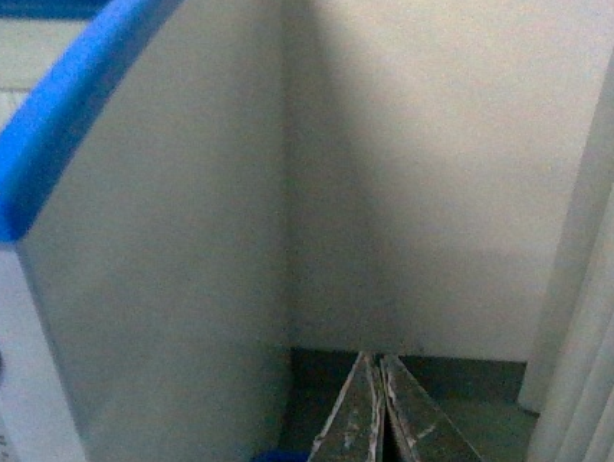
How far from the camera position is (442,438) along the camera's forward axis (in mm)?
75

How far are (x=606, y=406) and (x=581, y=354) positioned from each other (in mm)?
66

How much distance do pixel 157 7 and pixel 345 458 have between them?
1.112 ft

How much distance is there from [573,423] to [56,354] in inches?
26.30

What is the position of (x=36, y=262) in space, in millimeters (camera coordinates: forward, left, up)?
(242, 113, -13)

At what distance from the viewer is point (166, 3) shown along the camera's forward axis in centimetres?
36.4

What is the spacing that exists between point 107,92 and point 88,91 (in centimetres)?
1.5

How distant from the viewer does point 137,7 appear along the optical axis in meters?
0.337

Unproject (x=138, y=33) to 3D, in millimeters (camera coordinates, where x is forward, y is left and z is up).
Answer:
(325, 94, 110)

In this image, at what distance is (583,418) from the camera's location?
2.285 ft

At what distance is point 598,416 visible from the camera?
67.7 centimetres

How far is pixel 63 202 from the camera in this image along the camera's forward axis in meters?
0.260

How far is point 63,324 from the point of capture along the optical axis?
26.6 centimetres

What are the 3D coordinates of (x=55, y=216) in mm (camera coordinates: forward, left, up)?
(254, 110, 6)

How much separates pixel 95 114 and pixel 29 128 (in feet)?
0.123

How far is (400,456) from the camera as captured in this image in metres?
0.076

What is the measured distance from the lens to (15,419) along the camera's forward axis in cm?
28.5
